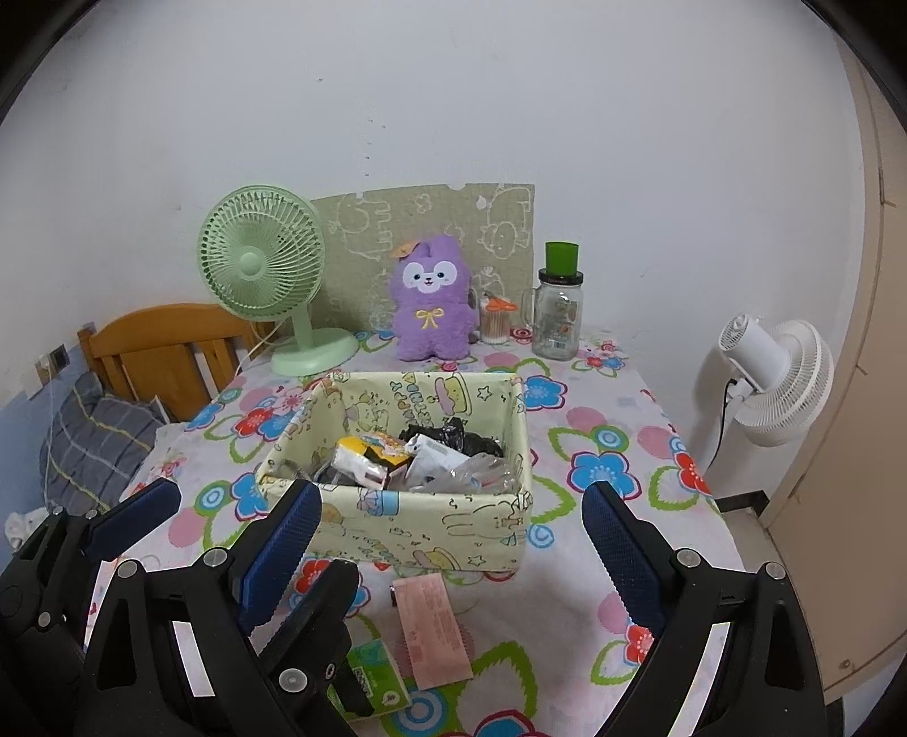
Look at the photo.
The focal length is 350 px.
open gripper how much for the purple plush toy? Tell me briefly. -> 4.7 in
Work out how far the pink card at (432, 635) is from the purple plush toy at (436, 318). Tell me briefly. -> Around 17.5 in, point to point.
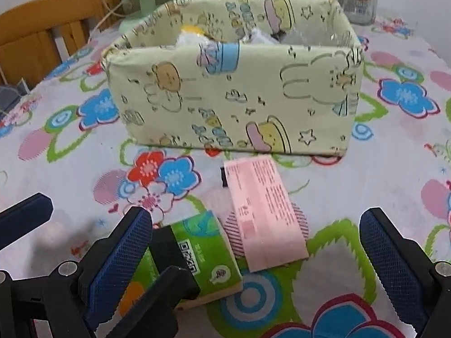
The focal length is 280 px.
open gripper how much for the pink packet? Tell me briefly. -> 1.5 in
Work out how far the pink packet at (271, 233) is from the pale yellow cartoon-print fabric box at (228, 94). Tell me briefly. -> Around 3.9 in, point to point.
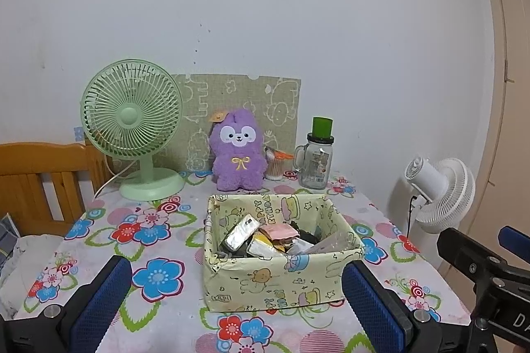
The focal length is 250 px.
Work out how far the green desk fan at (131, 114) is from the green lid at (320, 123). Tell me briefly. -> Around 17.4 in, point to point.
